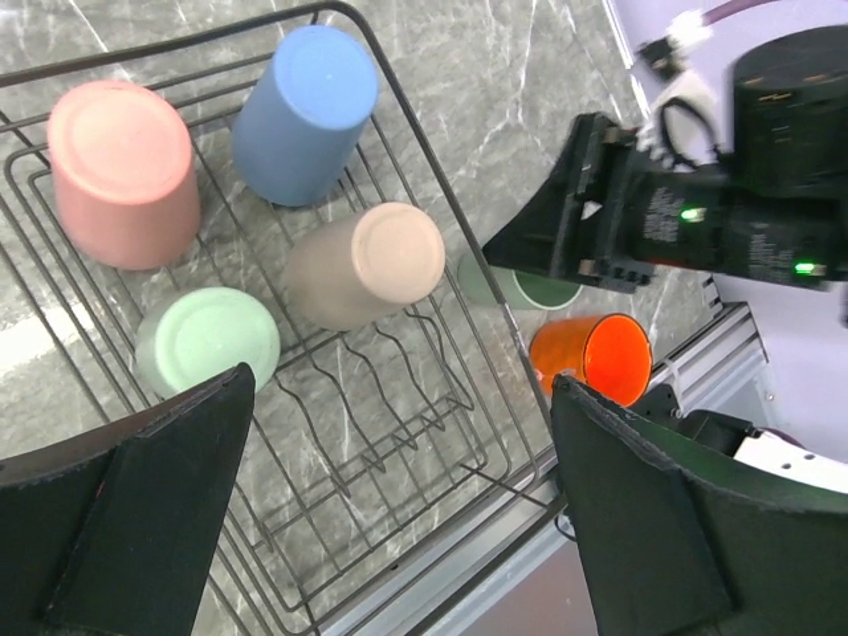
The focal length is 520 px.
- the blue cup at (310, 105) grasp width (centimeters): 6.6
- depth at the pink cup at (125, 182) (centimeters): 24.4
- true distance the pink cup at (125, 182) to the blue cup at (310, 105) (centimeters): 10.4
